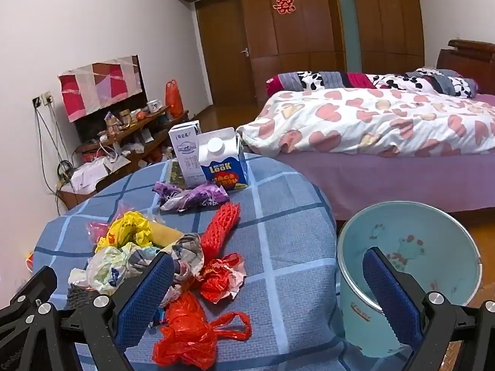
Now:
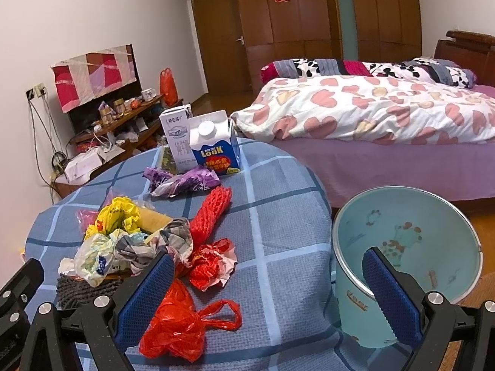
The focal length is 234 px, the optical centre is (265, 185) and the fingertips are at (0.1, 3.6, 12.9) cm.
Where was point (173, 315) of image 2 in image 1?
[188, 326]
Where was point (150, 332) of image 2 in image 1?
[165, 341]
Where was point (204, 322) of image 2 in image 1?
[216, 332]
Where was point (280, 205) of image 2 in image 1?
[288, 220]
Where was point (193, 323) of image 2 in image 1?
[206, 333]
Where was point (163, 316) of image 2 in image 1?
[177, 327]
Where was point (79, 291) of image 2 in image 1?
[90, 300]
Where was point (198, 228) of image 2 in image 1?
[210, 243]
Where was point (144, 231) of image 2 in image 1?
[156, 245]
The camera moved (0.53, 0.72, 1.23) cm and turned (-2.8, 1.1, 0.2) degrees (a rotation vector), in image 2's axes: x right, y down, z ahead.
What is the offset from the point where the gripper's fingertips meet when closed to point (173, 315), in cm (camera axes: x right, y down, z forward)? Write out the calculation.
In image 1: (188, 326)
Lens distortion: too large to triangulate
Estimated depth ≈ 15.7 cm
Right of the camera ≈ -7.4 cm
Down from the camera ≈ 10.5 cm
Offset = (right, down, depth) − fingertips = (-7.4, 10.5, 15.7) − (0.1, 3.6, 12.9) = (-7.5, 6.9, 2.8) cm
Would closing now pinch that exact spot? no
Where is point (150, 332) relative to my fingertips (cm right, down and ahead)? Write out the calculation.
In image 1: (165, 341)
Lens distortion: too large to triangulate
Estimated depth ≈ 14.3 cm
Right of the camera ≈ -9.2 cm
Down from the camera ≈ 11.7 cm
Offset = (right, down, depth) − fingertips = (-9.2, 11.7, 14.3) − (0.1, 3.6, 12.9) = (-9.3, 8.1, 1.4) cm
Would closing now pinch that exact spot? no
